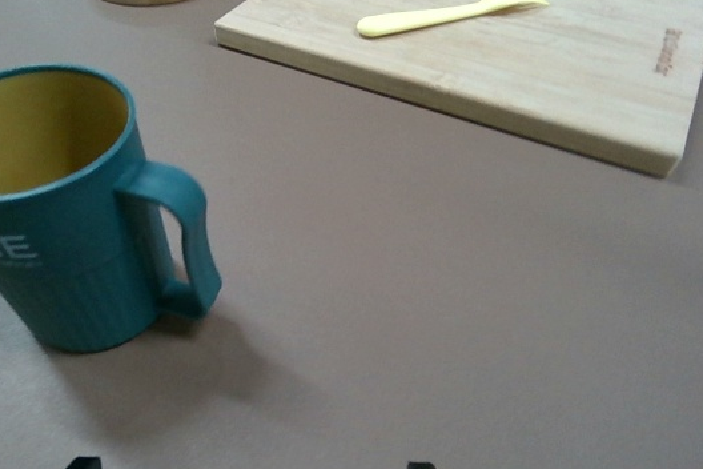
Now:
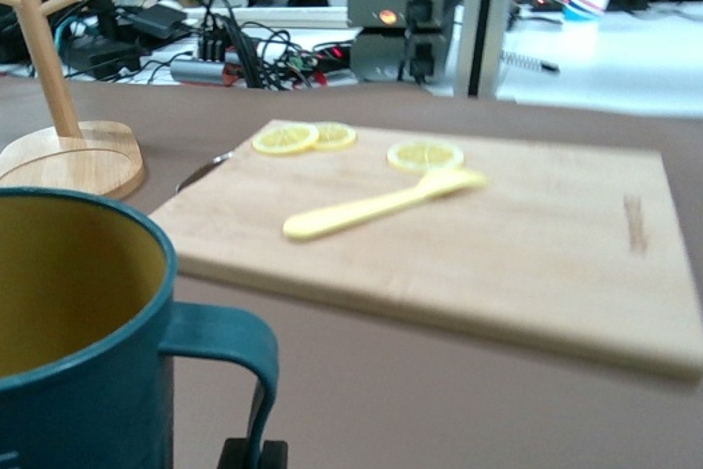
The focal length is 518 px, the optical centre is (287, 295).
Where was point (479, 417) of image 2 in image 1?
[492, 179]
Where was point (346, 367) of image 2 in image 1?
[397, 138]
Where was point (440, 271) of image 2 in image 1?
[485, 72]
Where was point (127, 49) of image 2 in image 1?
out of view
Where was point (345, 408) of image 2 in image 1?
[393, 163]
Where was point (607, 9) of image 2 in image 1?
out of view
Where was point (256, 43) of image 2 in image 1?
out of view
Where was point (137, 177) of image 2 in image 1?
out of view
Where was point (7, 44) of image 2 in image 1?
out of view
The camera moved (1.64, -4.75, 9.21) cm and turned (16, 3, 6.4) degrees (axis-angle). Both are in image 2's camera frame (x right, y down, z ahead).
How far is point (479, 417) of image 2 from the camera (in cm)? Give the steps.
Same point in image 1: (492, 179)
Lens distortion: small
Without the rotation = (492, 179) rotated by (-16, -3, -6.4) degrees = (450, 307)
Disparity in y = 307 - 417 = -110 px
Pixels from centre = 307 - 295 = 12 px
Depth = (focal length * move down - pixels from centre * move ahead) / disparity = (518 * (-4.75) - 12 * 9.21) / (-110) = (-2460.5 - 110.52) / (-110) = -2571.02 / (-110) = 23.4 cm
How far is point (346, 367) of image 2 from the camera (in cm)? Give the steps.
Same point in image 1: (397, 138)
Lens distortion: small
Without the rotation = (397, 138) rotated by (-16, -3, -6.4) degrees = (355, 279)
Disparity in y = 279 - 367 = -88 px
Pixels from centre = 279 - 295 = -16 px
Depth = (focal length * move down - pixels from centre * move ahead) / disparity = (518 * (-4.75) - (-16) * 9.21) / (-88) = (-2460.5 - (-147.36)) / (-88) = -2313.14 / (-88) = 26.3 cm
